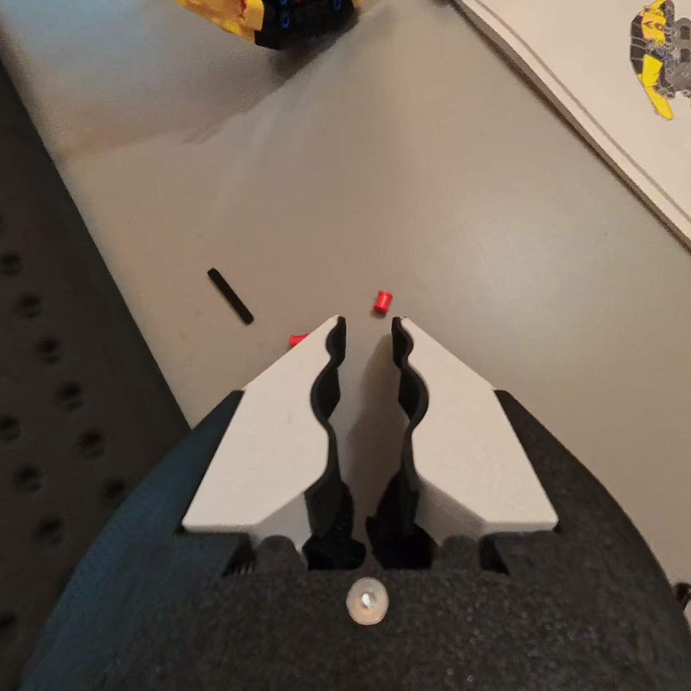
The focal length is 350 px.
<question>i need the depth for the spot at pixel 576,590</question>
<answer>0.050 m</answer>
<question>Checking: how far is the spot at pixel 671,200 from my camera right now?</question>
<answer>0.157 m</answer>
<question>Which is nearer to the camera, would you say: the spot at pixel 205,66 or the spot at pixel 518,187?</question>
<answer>the spot at pixel 518,187</answer>
